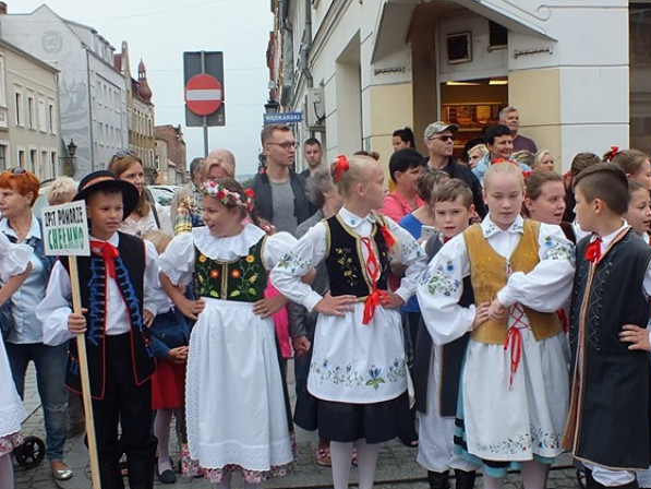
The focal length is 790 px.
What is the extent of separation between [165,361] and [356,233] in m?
1.64

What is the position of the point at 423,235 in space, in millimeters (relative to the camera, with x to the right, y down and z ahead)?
(618, -59, 4956)

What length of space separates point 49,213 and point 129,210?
0.59 meters

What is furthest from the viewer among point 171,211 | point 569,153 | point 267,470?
point 569,153

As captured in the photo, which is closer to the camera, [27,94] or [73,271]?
[73,271]

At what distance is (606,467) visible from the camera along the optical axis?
3530 mm

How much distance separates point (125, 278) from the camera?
4.30 meters

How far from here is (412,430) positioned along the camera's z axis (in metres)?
4.18

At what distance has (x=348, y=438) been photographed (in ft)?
13.3

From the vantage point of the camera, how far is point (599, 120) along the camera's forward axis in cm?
879

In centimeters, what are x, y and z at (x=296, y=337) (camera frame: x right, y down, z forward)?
(-18, 58, 491)

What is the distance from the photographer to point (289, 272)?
420 cm

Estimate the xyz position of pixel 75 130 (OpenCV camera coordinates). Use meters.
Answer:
(-17.73, -8.11, 56.76)

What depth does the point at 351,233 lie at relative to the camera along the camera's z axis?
4146 millimetres

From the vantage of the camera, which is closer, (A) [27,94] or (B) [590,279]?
(B) [590,279]

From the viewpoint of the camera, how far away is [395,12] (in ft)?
30.3

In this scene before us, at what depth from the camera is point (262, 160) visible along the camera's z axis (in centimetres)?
705

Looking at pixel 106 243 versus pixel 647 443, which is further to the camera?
pixel 106 243

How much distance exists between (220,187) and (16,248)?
4.05ft

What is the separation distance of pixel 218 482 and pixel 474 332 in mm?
1658

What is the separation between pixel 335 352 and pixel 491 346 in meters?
0.80

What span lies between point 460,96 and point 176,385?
7.44 metres

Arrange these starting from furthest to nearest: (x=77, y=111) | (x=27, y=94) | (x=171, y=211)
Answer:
(x=77, y=111) > (x=27, y=94) > (x=171, y=211)
